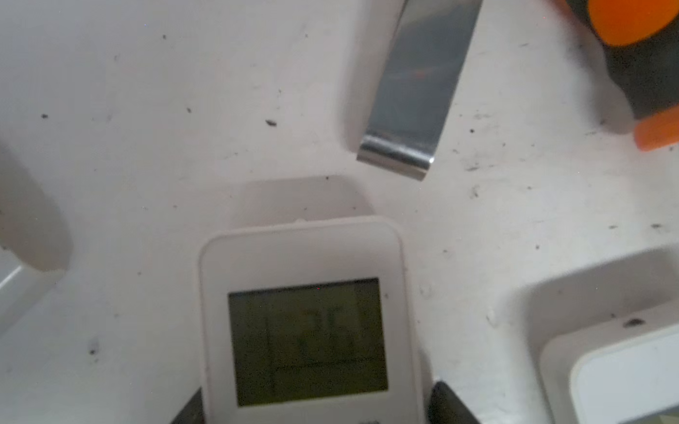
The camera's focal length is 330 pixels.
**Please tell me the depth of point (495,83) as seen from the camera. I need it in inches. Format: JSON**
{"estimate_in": 3.9}

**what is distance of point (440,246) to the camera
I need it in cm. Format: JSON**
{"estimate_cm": 9.9}

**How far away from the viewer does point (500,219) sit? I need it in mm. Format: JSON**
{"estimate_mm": 100}

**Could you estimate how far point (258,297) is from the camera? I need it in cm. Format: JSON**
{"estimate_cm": 7.9}

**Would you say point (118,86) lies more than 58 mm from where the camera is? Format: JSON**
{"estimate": true}

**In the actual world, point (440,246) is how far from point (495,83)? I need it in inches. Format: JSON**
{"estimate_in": 1.9}

